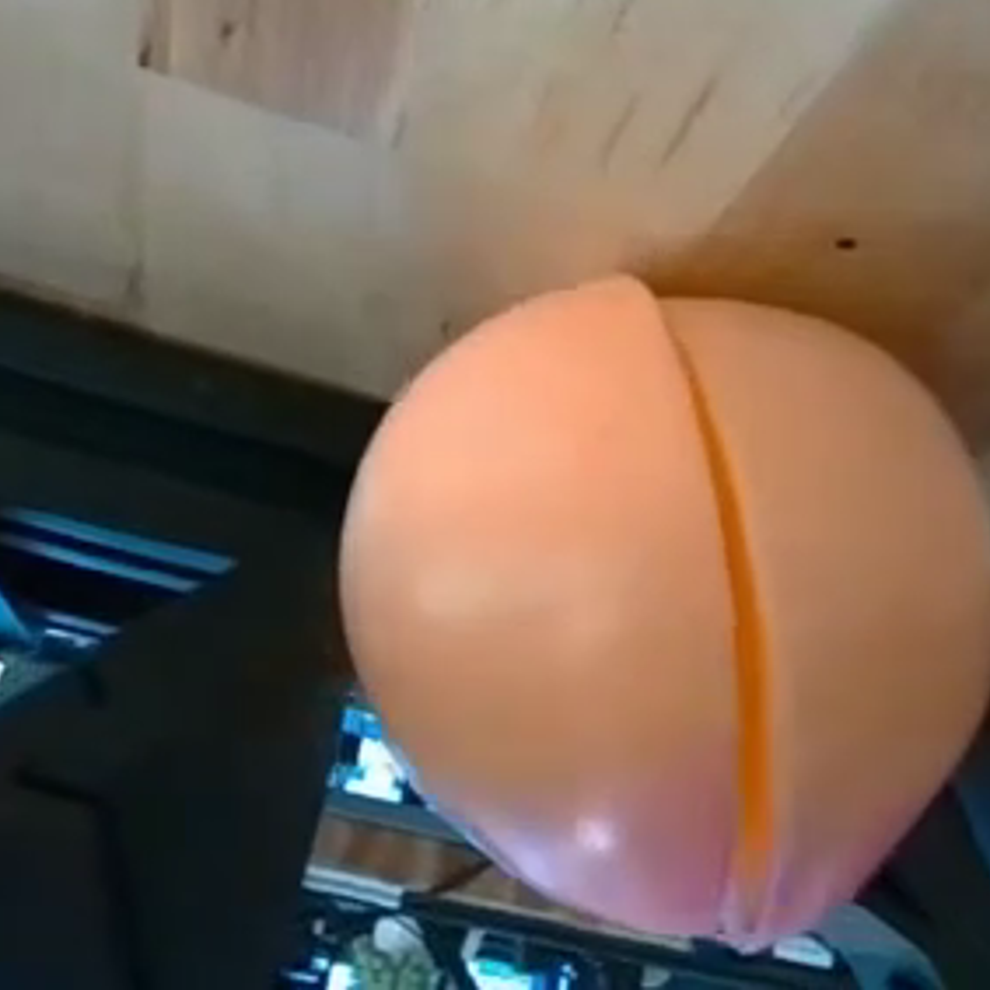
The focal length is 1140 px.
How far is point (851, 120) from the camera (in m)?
0.079
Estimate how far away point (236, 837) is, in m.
0.075
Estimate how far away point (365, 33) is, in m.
0.080
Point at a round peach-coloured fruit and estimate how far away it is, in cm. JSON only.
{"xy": [669, 610], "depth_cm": 7.5}
